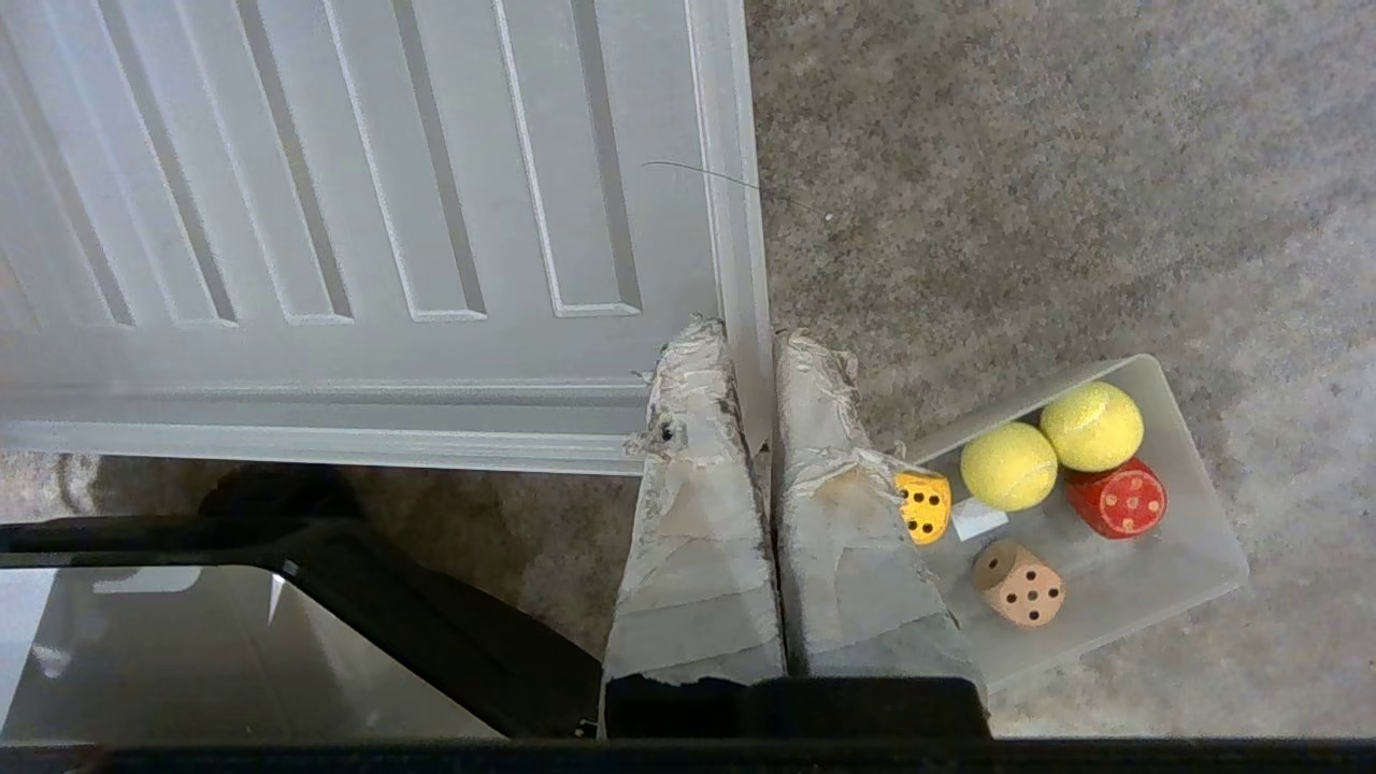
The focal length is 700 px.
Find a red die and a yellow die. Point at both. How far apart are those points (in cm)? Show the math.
Red die: pixel (1115, 496), depth ≈ 50.6 cm
Yellow die: pixel (925, 487), depth ≈ 50.8 cm
Difference in the image plane ≈ 14.1 cm
Depth difference = 50.8 − 50.6 = 0.2 cm
Straight-line distance = √(difference in the image plane² + depth difference²) = √(14.1² + 0.2²) = 14.1 cm
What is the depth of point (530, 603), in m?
0.593
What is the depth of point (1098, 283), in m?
0.541
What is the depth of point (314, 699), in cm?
33.3
